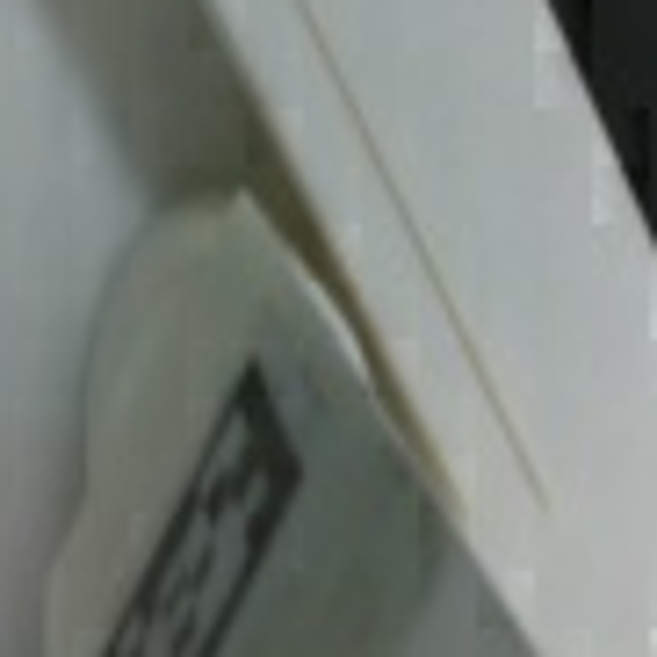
Distance of pixel (379, 545) relative to pixel (75, 573)? Answer in meters. Round it. Reply in plain English.
Taking depth into account, pixel (75, 573) and pixel (379, 545) are 0.05m apart.
Quick sanity check: pixel (198, 133) more than 0.23m out from the camera? Write 1 for yes and 0 for no.
0
How much distance separates the camera from pixel (75, 573)? Answer in meters. Round it. Reply in plain English.
Relative to the camera, pixel (75, 573) sits at a depth of 0.11m.
Can you tell how far pixel (3, 90) is from the camera? Answer in meters. Round it. Reply in plain English.
From the viewpoint of this photo, pixel (3, 90) is 0.14m away.
How much more distant from the viewpoint is pixel (436, 285) than pixel (379, 545)? Answer in meters. Round it. Reply in plain English.
The additional distance from the camera to pixel (436, 285), beyond pixel (379, 545), is 0.06m.
What's the 3D distance pixel (3, 90) to pixel (379, 191)? Answer in meters. Round it. Reply in plain English.
The segment joining pixel (3, 90) and pixel (379, 191) has a length of 0.05m.
How far away from the viewer does pixel (559, 545) sit? Answer in meters. Round it. Reply in plain English.
As far as I can tell, pixel (559, 545) is 0.14m from the camera.
